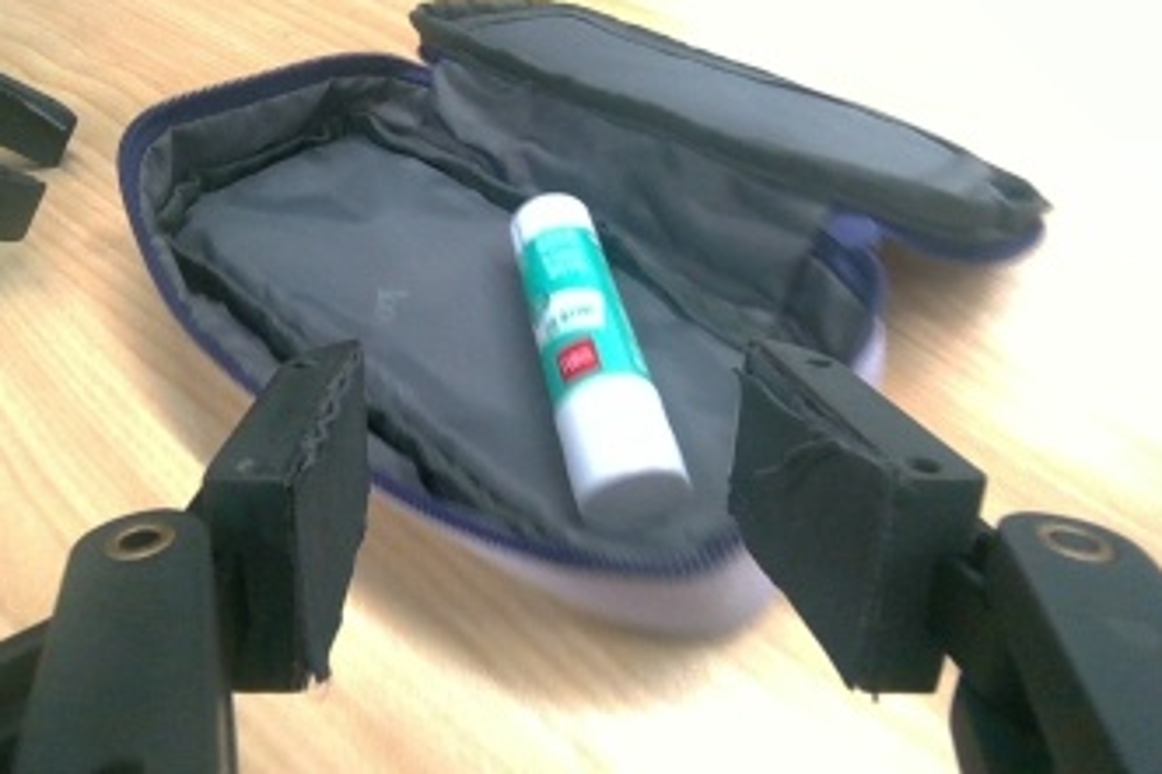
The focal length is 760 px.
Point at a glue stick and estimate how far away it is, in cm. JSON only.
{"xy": [621, 450], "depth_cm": 16.7}
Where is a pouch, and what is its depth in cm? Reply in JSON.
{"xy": [327, 180], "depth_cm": 26.5}
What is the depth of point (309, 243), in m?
0.241
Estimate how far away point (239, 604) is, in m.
0.071
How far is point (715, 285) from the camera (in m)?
0.227
